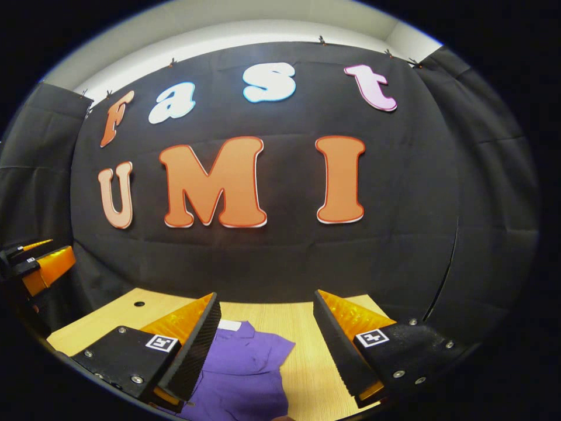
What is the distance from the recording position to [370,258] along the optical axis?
62.2 centimetres

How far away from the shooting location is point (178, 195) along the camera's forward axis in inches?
21.66

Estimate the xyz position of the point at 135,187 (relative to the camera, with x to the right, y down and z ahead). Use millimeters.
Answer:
(-532, -102, 548)

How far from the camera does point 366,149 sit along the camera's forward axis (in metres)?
0.529

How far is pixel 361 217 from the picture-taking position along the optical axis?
22.83 inches

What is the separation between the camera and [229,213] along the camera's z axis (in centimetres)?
56.4

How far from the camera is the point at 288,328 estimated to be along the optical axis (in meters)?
0.499

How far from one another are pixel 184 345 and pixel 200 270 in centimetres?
64.0

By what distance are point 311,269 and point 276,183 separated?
35.2 cm

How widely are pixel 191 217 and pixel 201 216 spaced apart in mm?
41

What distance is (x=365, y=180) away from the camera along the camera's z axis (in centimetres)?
55.2

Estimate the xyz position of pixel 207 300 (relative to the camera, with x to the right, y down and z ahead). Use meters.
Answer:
(-0.056, 0.081, 0.126)

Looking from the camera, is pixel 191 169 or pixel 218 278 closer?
pixel 191 169

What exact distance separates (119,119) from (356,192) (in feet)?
3.337

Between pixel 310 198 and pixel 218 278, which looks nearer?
pixel 310 198

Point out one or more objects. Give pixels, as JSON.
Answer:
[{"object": "table", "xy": [306, 374]}, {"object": "shirt", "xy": [241, 374]}]

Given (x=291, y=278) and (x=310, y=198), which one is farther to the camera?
(x=291, y=278)

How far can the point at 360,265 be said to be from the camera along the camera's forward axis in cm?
62.9
